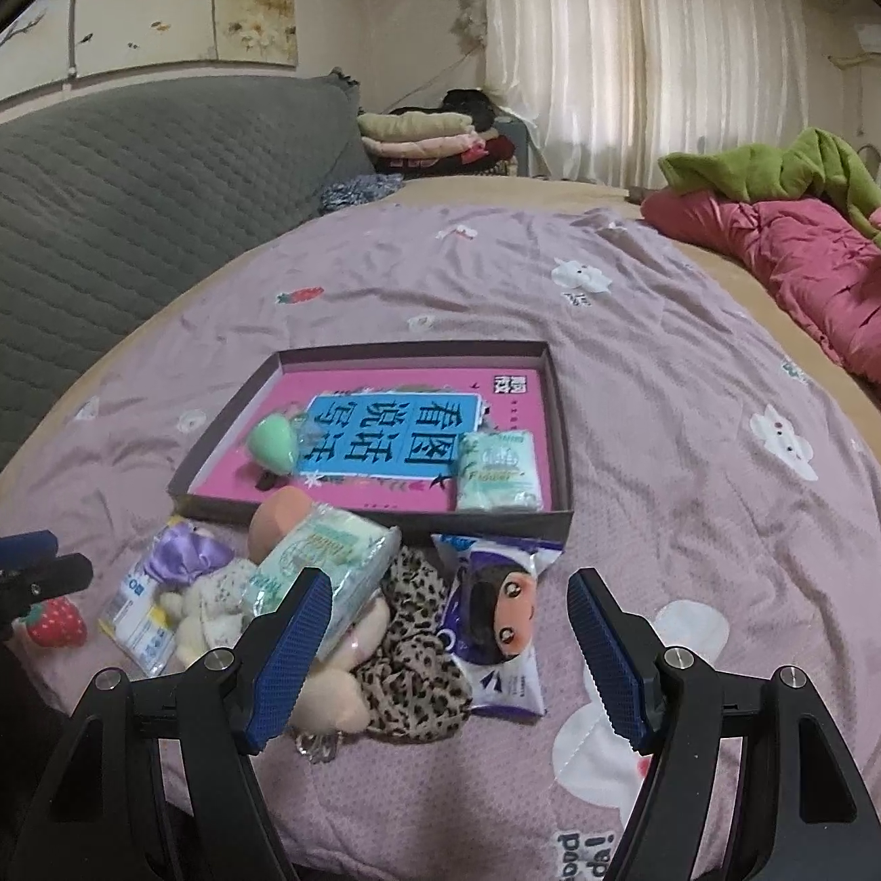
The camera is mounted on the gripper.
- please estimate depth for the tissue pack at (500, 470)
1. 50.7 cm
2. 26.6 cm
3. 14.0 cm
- 2. 26.6 cm
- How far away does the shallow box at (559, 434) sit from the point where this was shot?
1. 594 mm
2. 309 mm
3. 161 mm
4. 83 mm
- 2. 309 mm
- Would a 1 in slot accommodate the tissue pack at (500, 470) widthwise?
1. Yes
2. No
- 2. No
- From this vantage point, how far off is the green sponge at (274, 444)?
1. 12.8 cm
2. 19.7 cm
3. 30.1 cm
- 3. 30.1 cm
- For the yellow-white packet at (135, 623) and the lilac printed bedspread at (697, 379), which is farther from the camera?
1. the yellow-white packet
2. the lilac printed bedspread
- 2. the lilac printed bedspread
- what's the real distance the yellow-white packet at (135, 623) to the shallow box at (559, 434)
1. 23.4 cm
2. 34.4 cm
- 2. 34.4 cm
